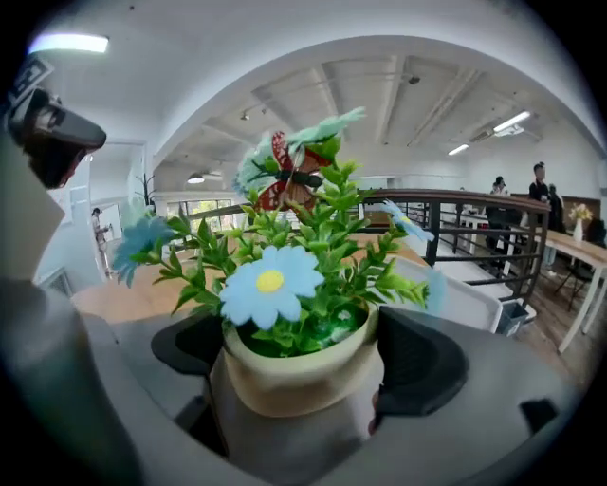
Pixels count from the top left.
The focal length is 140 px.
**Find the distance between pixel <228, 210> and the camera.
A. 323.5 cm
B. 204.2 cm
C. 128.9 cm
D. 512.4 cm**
C

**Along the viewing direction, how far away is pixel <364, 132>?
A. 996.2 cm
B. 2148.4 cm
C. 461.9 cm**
C

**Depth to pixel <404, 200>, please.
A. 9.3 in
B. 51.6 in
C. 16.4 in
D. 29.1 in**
D

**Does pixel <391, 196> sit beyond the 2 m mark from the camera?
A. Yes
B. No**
B

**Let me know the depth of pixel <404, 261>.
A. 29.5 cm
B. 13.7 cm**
A

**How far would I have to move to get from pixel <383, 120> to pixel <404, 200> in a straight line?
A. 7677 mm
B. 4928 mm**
B

